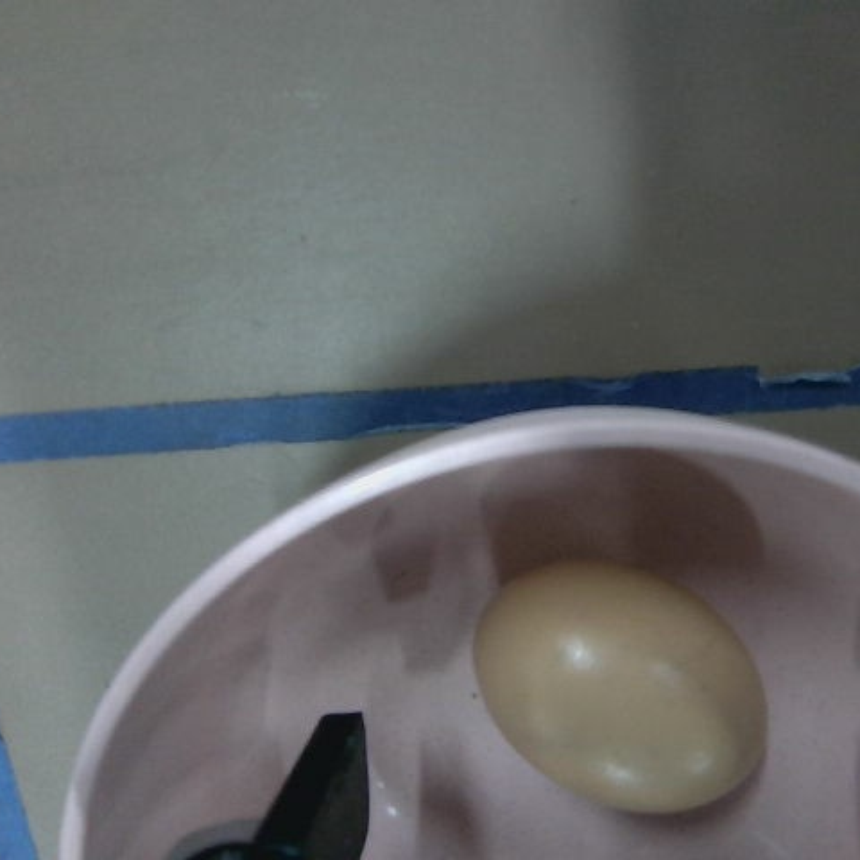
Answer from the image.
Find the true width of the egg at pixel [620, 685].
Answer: About 57 mm
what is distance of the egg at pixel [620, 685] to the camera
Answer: About 146 mm
